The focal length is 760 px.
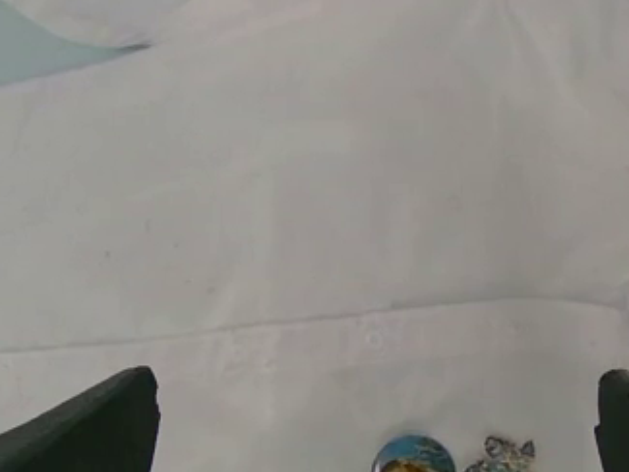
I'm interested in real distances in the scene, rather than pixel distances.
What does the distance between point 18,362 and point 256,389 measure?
0.17 m

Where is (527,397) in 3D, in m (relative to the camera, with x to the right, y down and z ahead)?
(0.108, 0.082, 0.370)

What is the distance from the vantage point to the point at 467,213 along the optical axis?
41.2cm

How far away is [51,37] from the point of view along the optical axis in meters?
0.60

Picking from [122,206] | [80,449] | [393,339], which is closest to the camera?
[80,449]

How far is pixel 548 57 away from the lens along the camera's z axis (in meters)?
0.43

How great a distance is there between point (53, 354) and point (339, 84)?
0.25m

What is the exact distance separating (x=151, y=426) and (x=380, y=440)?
0.26 meters

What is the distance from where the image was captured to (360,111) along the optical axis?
46.1cm

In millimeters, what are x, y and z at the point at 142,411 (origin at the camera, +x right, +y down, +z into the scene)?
(-32, 33, 142)

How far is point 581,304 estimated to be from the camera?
1.205ft

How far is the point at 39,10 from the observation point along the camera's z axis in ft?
2.00

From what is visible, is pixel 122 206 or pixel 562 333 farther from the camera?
pixel 122 206

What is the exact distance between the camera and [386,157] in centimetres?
44.4

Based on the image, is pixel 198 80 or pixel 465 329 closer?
pixel 465 329

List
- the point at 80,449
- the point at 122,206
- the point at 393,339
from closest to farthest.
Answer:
the point at 80,449 → the point at 393,339 → the point at 122,206

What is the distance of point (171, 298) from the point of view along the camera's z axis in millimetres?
474

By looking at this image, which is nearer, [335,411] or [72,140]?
[335,411]

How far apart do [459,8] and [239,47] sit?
0.494 feet

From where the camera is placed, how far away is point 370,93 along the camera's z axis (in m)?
0.46

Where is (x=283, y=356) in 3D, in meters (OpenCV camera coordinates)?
(-0.017, 0.069, 0.430)

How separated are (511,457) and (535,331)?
0.06 m
